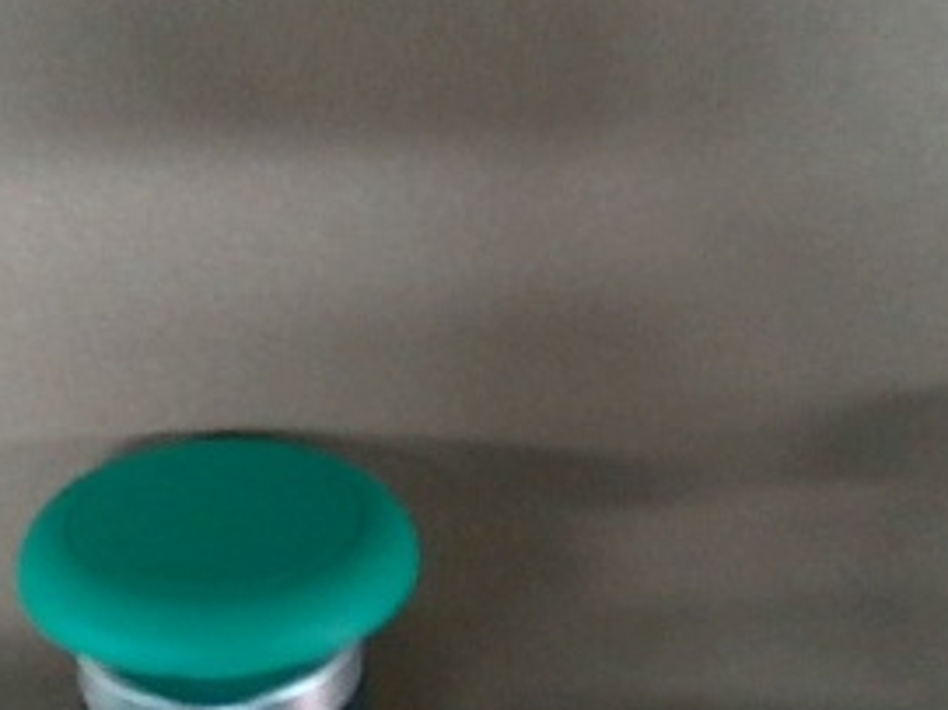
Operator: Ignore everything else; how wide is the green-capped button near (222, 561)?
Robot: 0.04m
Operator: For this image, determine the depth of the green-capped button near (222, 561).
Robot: 0.13m
